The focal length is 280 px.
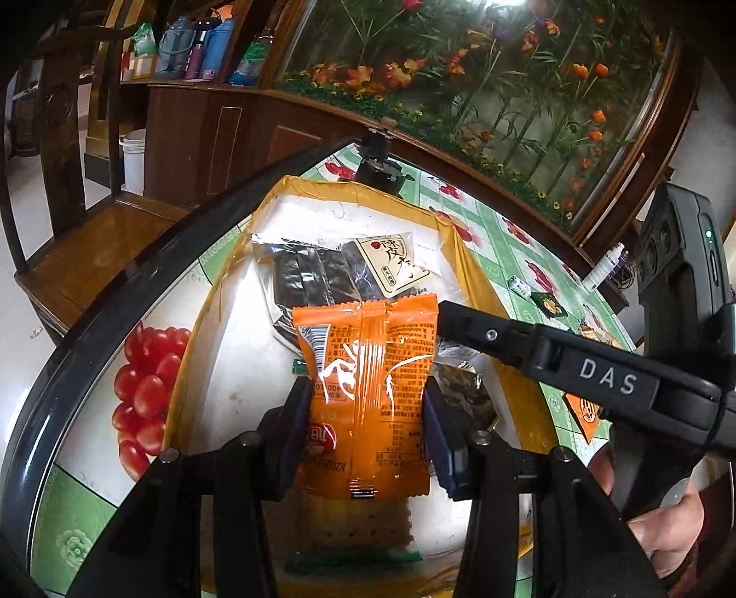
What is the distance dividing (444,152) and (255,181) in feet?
3.733

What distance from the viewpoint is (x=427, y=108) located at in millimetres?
1023

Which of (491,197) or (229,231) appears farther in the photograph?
(491,197)

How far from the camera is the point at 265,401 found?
13.1 centimetres

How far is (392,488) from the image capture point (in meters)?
0.096

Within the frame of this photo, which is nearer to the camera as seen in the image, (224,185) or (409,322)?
(409,322)

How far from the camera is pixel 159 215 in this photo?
545 millimetres

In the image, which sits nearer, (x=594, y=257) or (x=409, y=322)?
(x=409, y=322)

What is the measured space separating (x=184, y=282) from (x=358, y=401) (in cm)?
11.7

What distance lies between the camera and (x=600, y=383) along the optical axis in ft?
0.199

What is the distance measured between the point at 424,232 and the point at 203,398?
25.8 cm

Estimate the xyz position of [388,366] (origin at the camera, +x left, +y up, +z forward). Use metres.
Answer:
(-0.009, -0.022, 0.108)

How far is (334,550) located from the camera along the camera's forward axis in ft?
0.274

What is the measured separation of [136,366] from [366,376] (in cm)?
10.2

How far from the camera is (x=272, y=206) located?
0.749 feet

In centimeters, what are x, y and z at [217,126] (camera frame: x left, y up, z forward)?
(68.3, 84.2, 96.6)

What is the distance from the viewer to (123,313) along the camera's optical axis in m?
0.117

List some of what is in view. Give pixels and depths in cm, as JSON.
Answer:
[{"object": "orange snack packet", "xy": [368, 391], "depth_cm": 10.4}, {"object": "yellow-rimmed tray", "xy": [465, 257], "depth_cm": 25.7}, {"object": "cream label", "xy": [395, 264], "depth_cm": 19.6}, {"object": "cracker pack", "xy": [359, 525], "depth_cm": 9.4}]
